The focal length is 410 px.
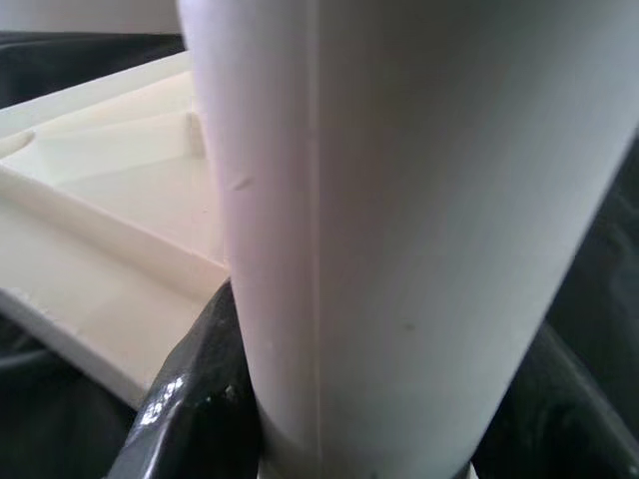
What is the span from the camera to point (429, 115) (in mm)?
40

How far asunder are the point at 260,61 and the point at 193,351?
4.2 centimetres

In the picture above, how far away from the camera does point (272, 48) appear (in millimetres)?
41

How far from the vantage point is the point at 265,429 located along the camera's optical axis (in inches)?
2.50

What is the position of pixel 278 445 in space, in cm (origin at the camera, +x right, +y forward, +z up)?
(-0.6, 6.2, -3.3)

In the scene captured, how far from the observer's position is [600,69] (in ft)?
0.131

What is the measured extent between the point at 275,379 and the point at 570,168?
0.046m

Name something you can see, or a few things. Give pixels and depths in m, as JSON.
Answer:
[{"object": "leg", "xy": [398, 201], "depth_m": 0.045}]

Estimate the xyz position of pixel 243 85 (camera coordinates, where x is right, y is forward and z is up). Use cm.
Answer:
(-0.9, 4.5, 1.7)

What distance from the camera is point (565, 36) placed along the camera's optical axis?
3.8 cm

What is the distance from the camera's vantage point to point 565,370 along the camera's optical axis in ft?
0.188

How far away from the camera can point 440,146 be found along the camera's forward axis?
0.042 meters

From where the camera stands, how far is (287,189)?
4.8 centimetres
